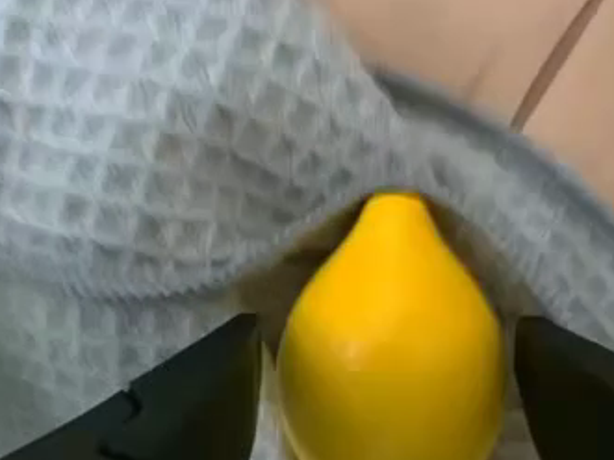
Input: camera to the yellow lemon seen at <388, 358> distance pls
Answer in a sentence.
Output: The z-distance from the camera to the yellow lemon seen at <388, 358> is 102 millimetres.
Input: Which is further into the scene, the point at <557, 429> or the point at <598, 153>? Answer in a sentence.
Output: Between the point at <557, 429> and the point at <598, 153>, the one lying at greater depth is the point at <598, 153>.
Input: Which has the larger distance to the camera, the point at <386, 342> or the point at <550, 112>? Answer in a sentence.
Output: From the camera's viewpoint, the farther of the point at <386, 342> and the point at <550, 112> is the point at <550, 112>.
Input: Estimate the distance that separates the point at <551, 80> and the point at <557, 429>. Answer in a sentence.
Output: Measured in 3D, the distance from the point at <551, 80> to the point at <557, 429> is 80 millimetres.
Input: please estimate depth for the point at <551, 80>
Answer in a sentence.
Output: The point at <551, 80> sits 133 millimetres from the camera.
